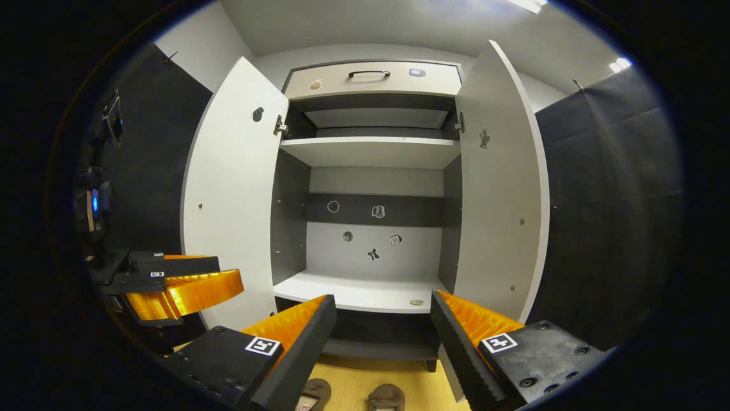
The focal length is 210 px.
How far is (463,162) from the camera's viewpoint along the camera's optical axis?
1.400ft

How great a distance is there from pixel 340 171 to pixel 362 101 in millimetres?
304

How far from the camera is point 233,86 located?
0.28 metres

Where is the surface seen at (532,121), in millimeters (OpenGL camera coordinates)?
(215, 125, -176)

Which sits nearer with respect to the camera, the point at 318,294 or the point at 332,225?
the point at 318,294

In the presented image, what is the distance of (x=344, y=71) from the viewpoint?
51.2 centimetres

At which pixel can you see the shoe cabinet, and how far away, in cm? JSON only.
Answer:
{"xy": [372, 151], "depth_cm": 55.9}

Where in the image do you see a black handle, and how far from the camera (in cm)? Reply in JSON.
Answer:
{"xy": [369, 72], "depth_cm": 50.1}

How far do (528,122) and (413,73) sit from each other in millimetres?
456

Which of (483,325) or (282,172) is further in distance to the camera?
(282,172)

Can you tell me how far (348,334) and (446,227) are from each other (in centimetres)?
51.9

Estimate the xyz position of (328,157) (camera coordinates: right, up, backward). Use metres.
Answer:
(-0.116, 0.171, -0.625)

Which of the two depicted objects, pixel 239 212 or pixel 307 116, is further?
pixel 307 116

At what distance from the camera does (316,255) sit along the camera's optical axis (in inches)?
28.59

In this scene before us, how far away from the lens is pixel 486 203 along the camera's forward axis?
313 millimetres

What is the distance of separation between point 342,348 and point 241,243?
1.436 feet

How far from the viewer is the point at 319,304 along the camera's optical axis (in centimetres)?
13.6

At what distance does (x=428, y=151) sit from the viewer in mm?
523

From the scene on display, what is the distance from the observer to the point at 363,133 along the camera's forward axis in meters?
0.76
